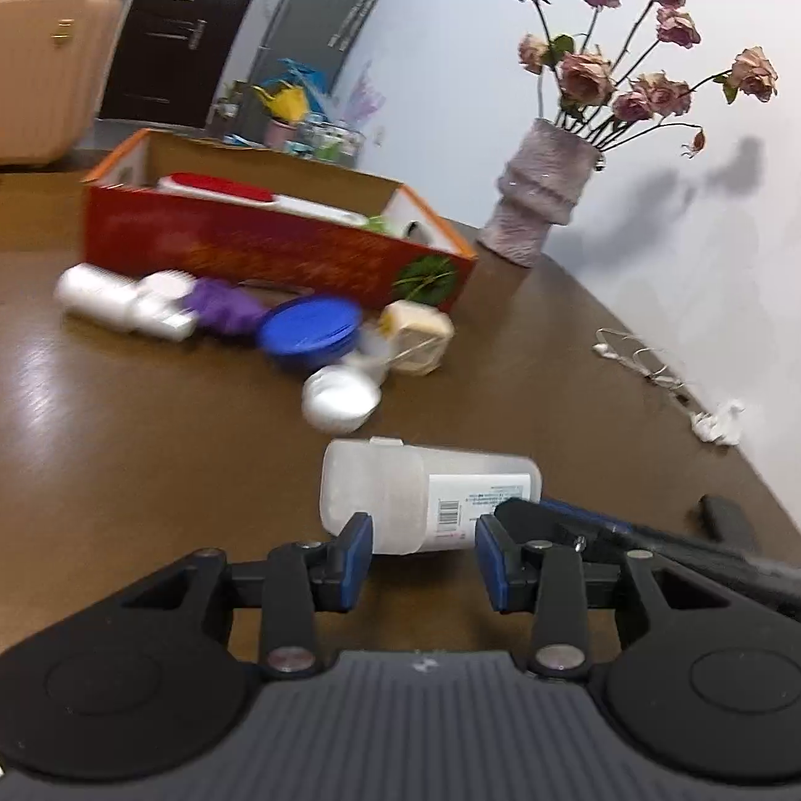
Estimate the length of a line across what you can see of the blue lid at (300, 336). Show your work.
Physical size ≈ 6.9 cm
Opposite edges: (264, 352), (362, 311)
Apparent size = sqrt((362 - 264)^2 + (352 - 311)^2) = 106 px
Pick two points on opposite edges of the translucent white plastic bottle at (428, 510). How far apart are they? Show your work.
Physical size ≈ 3.9 cm
Opposite edges: (425, 551), (435, 447)
Apparent size = sqrt((435 - 425)^2 + (551 - 447)^2) = 104 px
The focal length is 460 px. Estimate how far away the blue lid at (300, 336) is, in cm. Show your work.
Distance from the camera = focal length * physical size / apparent size = 460 * 6.9 / 106 = 29.9 cm
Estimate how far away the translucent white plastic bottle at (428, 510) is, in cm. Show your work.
Distance from the camera = focal length * physical size / apparent size = 460 * 3.9 / 104 = 17.2 cm
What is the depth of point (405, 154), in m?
1.548
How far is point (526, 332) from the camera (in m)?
0.509
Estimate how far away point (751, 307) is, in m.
0.561
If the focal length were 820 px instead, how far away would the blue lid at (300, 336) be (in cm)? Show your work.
Distance from the camera = focal length * physical size / apparent size = 820 * 6.9 / 106 = 53.4 cm
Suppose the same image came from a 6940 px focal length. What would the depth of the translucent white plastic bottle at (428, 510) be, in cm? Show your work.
Distance from the camera = focal length * physical size / apparent size = 6940 * 3.9 / 104 = 260.2 cm
